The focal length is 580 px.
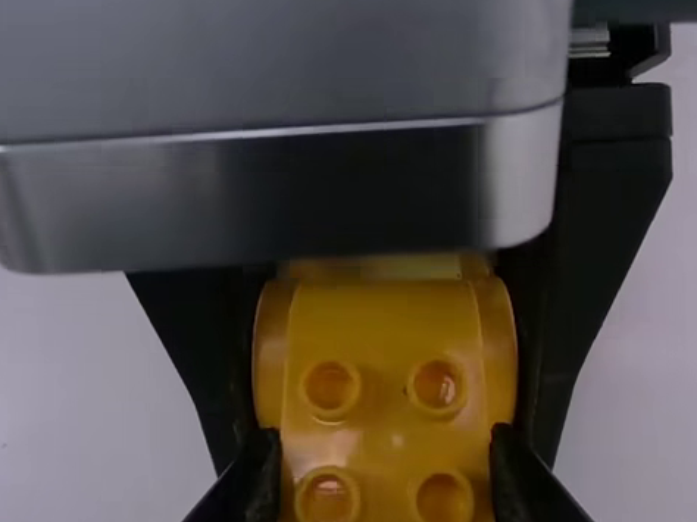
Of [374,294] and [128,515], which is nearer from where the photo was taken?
[374,294]

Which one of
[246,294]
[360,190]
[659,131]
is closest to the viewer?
[360,190]

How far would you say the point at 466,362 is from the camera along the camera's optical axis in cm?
9.1

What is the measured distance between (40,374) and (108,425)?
24 millimetres

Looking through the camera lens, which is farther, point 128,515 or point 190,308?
point 128,515

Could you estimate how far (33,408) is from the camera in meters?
0.150

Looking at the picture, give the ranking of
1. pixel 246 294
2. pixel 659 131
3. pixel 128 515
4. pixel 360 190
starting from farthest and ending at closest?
pixel 128 515 → pixel 246 294 → pixel 659 131 → pixel 360 190

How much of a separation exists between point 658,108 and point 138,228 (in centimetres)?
7.2

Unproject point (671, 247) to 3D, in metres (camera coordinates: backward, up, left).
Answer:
(-0.153, 0.004, -0.089)

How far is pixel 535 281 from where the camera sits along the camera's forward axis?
0.316 feet

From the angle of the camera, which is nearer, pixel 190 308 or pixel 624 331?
pixel 190 308

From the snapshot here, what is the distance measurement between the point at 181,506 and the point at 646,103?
0.420ft

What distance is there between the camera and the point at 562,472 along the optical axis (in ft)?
0.436

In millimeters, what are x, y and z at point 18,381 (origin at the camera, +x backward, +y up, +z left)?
(-153, -31, 85)

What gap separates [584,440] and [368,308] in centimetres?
7.4

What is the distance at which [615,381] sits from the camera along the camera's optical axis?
5.51 inches

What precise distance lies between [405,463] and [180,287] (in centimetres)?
4.5

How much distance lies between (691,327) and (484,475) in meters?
0.091

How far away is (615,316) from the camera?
0.146 metres

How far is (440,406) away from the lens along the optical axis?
88mm

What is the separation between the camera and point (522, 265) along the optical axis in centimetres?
10.0

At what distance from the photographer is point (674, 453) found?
0.132 metres

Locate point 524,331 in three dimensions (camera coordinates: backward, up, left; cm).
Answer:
(-10.1, -1.3, -3.1)
